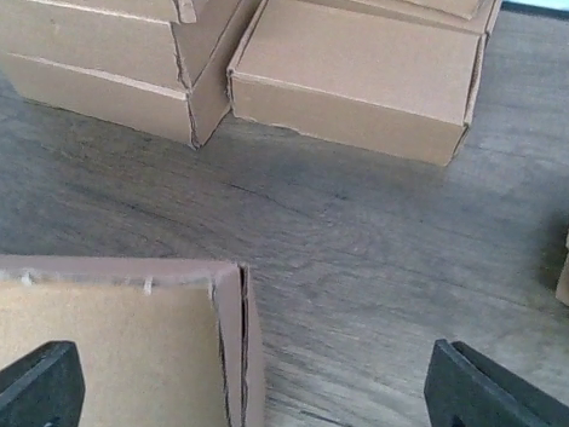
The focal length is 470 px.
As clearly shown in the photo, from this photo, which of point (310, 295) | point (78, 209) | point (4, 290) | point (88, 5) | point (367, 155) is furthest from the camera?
point (367, 155)

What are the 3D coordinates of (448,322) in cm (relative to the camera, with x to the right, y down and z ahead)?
(10.9, 7.3, 32.7)

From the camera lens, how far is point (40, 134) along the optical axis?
1.288 feet

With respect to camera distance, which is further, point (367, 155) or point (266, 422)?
point (367, 155)

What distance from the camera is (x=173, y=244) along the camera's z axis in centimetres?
34.9

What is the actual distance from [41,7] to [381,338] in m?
0.314

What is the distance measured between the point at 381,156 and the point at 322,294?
0.414 ft

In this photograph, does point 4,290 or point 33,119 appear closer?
point 4,290

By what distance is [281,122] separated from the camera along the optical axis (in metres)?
0.392

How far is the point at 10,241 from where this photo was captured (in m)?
0.347

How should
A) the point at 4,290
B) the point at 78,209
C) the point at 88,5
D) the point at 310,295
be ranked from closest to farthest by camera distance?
the point at 4,290 < the point at 88,5 < the point at 310,295 < the point at 78,209

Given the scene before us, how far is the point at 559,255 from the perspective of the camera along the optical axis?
13.79 inches

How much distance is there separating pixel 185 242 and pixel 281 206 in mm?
78

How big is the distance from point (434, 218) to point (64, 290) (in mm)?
288

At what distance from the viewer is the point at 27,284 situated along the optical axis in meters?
0.134

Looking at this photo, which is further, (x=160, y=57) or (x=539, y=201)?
(x=539, y=201)

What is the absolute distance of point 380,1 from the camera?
395 millimetres

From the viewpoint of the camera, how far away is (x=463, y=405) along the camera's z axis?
0.088m

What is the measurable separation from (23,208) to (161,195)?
0.111 metres

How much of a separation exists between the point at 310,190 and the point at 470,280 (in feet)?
0.428

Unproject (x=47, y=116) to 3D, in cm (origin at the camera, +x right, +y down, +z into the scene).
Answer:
(-21.1, -8.6, 40.2)

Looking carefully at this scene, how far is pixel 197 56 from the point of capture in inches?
12.82

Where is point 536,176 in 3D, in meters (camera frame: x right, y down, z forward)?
(0.195, -0.029, 0.380)
